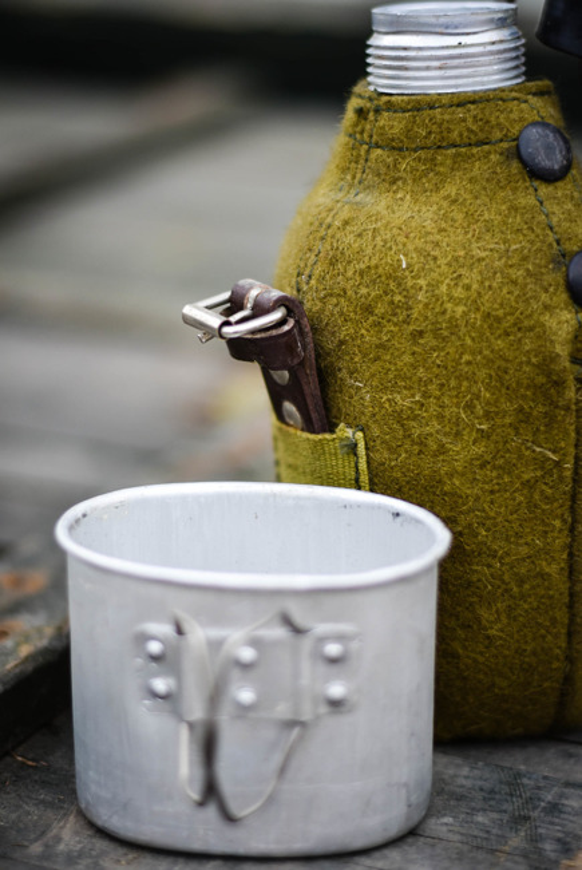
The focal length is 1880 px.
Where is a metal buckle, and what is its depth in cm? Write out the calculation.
Position in the image: (230, 323)
Edges: (182, 319), (288, 315)
Size in pixels = sqrt((288 - 182)**2 + (319 - 315)**2) = 106 px
Actual size ~ 3.2 cm
Depth = focal length * actual size / size in pixels = 1880 * 3.2 / 106 = 56.8 cm
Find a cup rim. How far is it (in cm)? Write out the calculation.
Position in the image: (253, 577)
Edges: (55, 534), (448, 545)
Size in pixels = sqrt((448 - 55)**2 + (545 - 534)**2) = 393 px
Actual size ~ 11.1 cm
Depth = focal length * actual size / size in pixels = 1880 * 11.1 / 393 = 53.1 cm
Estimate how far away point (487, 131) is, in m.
0.582
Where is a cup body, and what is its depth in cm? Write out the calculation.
Position in the image: (252, 665)
Edges: (105, 497), (399, 834)
Size in pixels = sqrt((399 - 105)**2 + (834 - 497)**2) = 447 px
Actual size ~ 12.8 cm
Depth = focal length * actual size / size in pixels = 1880 * 12.8 / 447 = 53.8 cm
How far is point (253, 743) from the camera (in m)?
0.529
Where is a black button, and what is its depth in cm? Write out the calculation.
Position in the image: (545, 151)
Edges: (527, 125), (561, 177)
Size in pixels = sqrt((561 - 527)**2 + (177 - 125)**2) = 62 px
Actual size ~ 1.9 cm
Depth = focal length * actual size / size in pixels = 1880 * 1.9 / 62 = 57.6 cm
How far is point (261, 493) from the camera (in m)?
0.590
